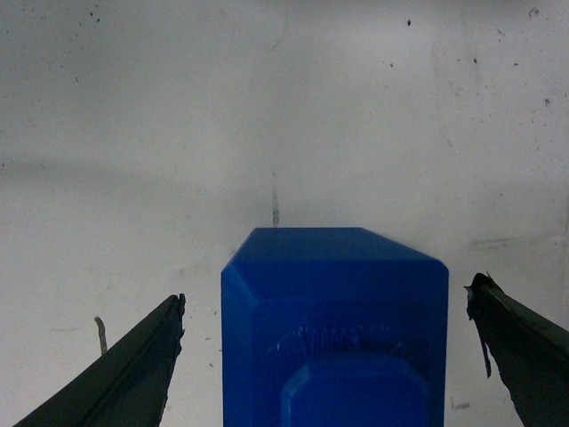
range to the spot at pixel (51, 260)	13.9 cm
more distant: the spot at pixel (421, 228) or the spot at pixel (370, 294)	the spot at pixel (421, 228)
distance camera to the spot at pixel (501, 260)	14.5 cm
the spot at pixel (9, 150) camera range	13.6 cm
camera-to-spot at pixel (67, 372) distance	14.2 cm
the spot at pixel (371, 201) depth value	14.1 cm
